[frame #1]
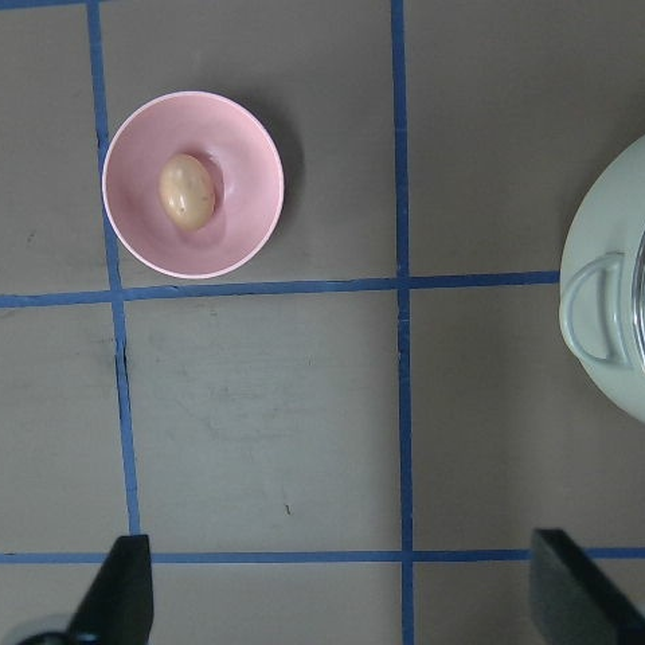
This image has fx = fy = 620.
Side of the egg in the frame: left.
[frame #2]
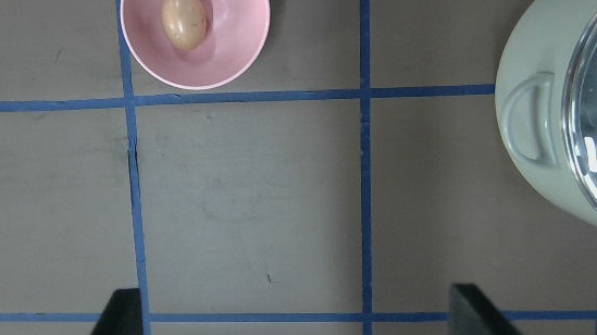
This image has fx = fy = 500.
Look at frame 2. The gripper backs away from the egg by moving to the right.
